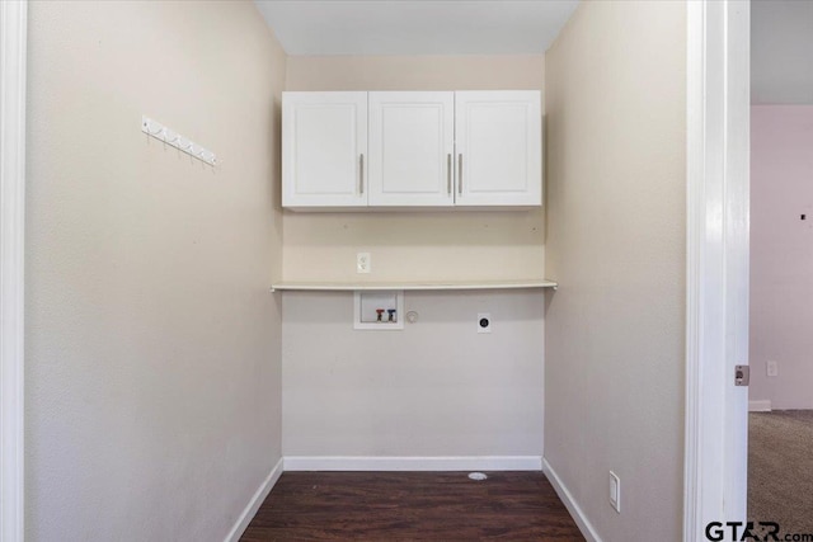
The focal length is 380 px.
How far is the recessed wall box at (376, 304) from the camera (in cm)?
239.1
